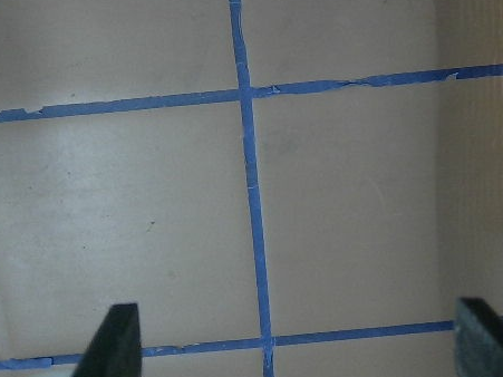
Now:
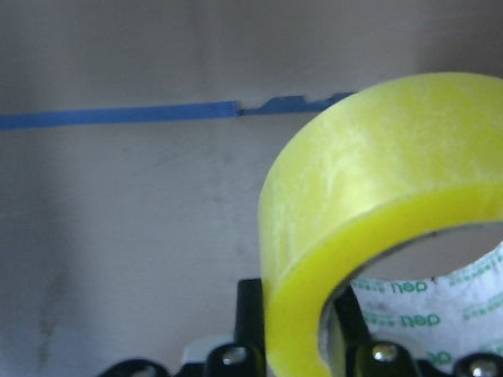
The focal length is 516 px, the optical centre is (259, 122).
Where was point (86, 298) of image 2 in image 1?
out of view
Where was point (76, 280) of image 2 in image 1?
out of view
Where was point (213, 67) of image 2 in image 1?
out of view
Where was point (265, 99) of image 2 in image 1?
[1, 113]
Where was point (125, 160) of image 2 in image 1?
out of view
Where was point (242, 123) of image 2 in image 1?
out of view
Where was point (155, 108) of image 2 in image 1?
out of view
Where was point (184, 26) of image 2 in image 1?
out of view
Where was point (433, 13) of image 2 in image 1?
[101, 59]
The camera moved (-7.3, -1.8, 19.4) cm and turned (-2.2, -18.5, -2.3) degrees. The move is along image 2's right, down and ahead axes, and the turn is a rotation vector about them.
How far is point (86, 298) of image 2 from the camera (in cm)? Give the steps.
In image 1: out of view, so can't triangulate
Estimated depth ≈ 37.3 cm
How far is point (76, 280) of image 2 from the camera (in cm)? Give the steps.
In image 1: out of view, so can't triangulate
Estimated depth ≈ 37.2 cm
